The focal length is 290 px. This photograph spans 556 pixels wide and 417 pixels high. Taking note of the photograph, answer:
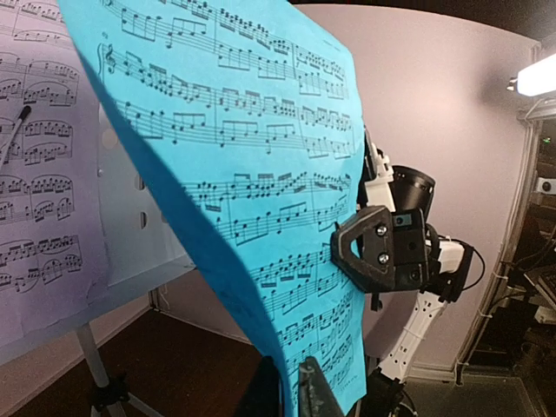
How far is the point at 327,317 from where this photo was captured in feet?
0.548

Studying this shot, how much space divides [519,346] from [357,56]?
35.87 inches

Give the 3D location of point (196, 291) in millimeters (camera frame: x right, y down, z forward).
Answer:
(-287, 241, 899)

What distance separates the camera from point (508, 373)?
2.092ft

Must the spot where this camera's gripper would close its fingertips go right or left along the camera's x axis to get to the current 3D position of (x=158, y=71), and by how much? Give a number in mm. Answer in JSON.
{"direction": "left", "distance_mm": 43}

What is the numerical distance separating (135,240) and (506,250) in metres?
0.753

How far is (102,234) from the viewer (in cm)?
22.9

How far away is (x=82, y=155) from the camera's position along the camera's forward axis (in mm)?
204

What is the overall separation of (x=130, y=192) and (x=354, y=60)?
21.95 inches

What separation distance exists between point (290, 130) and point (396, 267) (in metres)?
0.137

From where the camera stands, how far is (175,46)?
8.5 cm

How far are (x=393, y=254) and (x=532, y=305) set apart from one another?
708 millimetres

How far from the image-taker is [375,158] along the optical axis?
23.8 cm

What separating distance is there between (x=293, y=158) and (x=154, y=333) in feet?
2.789

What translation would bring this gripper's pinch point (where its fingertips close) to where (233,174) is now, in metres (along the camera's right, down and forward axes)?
(-0.021, -0.070, 0.019)

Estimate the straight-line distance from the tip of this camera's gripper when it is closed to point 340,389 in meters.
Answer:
0.125

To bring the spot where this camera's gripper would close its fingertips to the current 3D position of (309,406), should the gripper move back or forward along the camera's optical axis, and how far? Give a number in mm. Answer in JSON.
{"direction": "back", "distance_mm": 29}

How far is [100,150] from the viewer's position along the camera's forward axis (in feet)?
0.730

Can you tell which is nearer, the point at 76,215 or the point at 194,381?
the point at 76,215

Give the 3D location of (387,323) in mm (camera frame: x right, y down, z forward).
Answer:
(270, 283, 713)

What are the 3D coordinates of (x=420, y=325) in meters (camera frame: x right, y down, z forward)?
(0.266, 0.214, 0.511)

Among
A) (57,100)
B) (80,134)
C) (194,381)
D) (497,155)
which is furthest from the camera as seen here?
(194,381)

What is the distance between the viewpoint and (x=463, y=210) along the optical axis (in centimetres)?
59.9

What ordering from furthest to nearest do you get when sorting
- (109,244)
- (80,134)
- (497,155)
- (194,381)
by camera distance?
1. (194,381)
2. (497,155)
3. (109,244)
4. (80,134)

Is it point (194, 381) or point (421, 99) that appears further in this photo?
point (194, 381)

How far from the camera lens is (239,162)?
0.114 metres

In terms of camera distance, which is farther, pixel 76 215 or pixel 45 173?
pixel 76 215
